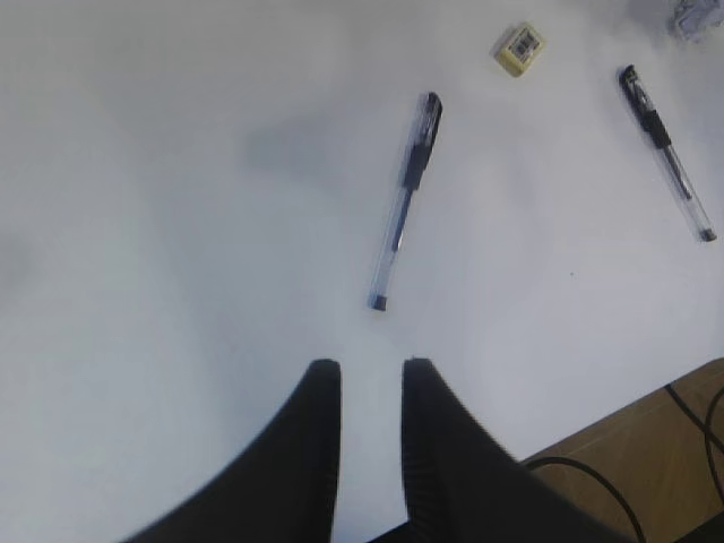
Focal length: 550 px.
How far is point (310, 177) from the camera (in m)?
0.340
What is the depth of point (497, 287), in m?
0.374
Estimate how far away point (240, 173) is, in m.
0.327
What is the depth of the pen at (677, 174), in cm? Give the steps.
True size ~ 14.8 cm
Edges: (623, 70), (712, 240)
Size in pixels = sqrt((712 - 623)**2 + (240 - 70)**2) = 192 px
Distance from the camera = focal length * true size / size in pixels = 550 * 14.8 / 192 = 42.4 cm
